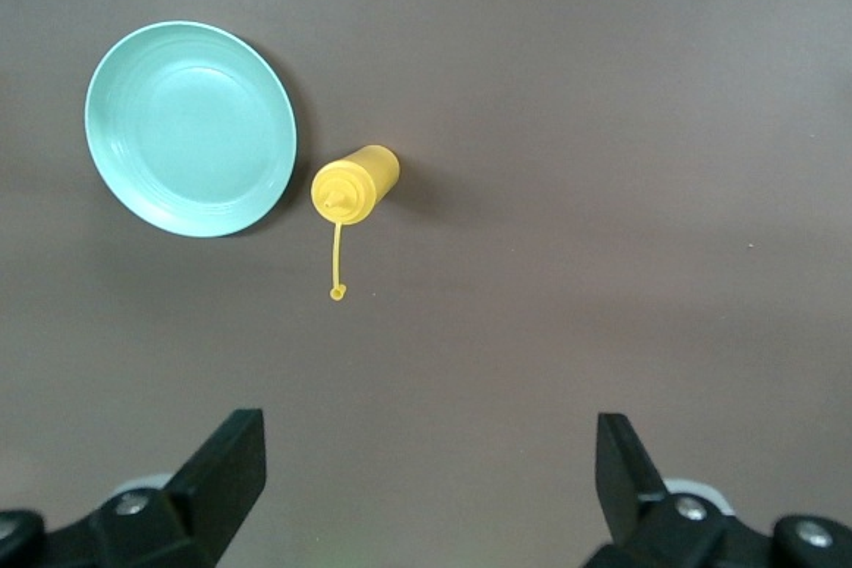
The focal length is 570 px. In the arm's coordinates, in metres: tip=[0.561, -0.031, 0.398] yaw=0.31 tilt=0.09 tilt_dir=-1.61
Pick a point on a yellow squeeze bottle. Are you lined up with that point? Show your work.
Yellow squeeze bottle: pixel (354, 182)
Going straight down, the gripper lands at: (470, 196)
Gap right in the picture ≈ -0.079 m
Gap up in the picture ≈ 0.036 m
Picture right, in the arm's axes = (cos(yaw), sin(yaw)) = (cos(0.31), sin(0.31)) = (0.952, 0.305)
Picture up, in the arm's axes = (-sin(yaw), cos(yaw)) = (-0.305, 0.952)
Move = gap right * picture right + gap up * picture up = -0.079 * (0.952, 0.305) + 0.036 * (-0.305, 0.952) = (-0.086, 0.010) m
Target = tip + move = (0.561, -0.031) + (-0.086, 0.010) = (0.475, -0.021) m
Distance to move = sqrt((-0.086)^2 + 0.010^2) = 0.087 m
Lined up (within 0.02 m)? 0.087 >= 0.02, so no
